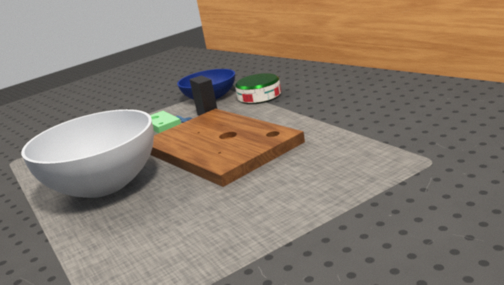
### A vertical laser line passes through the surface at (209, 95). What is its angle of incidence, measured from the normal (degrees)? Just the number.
90

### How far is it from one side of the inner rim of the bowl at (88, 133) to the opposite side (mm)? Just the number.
169

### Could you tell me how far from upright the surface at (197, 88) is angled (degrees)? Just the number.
1

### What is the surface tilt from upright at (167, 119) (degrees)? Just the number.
90

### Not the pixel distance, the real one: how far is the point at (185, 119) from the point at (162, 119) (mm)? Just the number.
41

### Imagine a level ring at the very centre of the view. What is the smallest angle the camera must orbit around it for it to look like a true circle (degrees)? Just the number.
67

